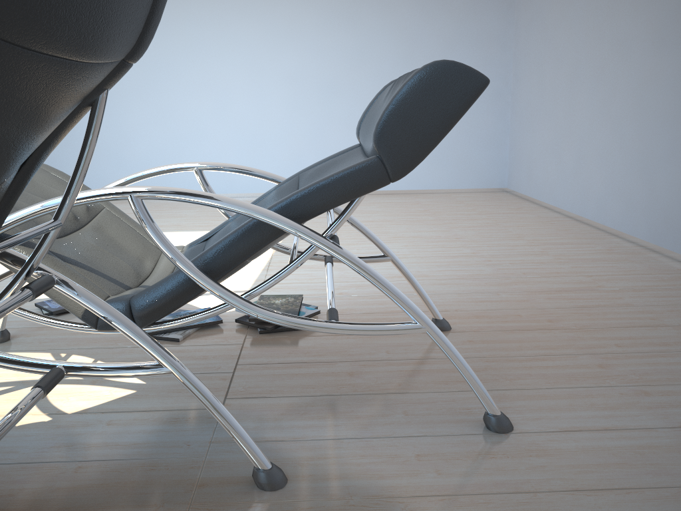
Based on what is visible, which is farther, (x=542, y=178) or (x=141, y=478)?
(x=542, y=178)

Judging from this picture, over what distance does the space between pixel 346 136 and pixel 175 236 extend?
2546 millimetres

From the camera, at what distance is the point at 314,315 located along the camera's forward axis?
242cm

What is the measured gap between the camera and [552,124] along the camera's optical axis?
5053 mm

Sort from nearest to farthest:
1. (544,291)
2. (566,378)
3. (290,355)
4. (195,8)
1. (566,378)
2. (290,355)
3. (544,291)
4. (195,8)

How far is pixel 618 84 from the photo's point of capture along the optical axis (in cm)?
393

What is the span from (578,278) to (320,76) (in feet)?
12.6

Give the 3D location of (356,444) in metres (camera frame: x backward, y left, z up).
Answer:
(-1.52, -0.04, -0.49)

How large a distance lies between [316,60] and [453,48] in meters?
1.40

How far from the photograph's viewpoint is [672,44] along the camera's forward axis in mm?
3325

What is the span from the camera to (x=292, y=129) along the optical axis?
613 cm

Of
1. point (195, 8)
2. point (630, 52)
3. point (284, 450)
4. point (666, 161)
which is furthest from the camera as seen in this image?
point (195, 8)

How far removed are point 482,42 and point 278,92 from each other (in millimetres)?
2131

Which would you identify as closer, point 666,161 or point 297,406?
point 297,406

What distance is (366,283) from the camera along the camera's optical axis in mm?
2973

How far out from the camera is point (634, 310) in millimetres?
2509

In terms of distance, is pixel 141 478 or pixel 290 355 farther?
pixel 290 355

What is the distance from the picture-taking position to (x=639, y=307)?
2.55m

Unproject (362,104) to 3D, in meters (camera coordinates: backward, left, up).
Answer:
(-6.10, -0.23, 1.56)

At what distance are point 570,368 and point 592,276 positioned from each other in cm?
124

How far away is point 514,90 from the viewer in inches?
237

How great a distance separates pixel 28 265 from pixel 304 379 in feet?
3.19

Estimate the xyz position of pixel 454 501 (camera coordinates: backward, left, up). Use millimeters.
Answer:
(-1292, -250, -538)
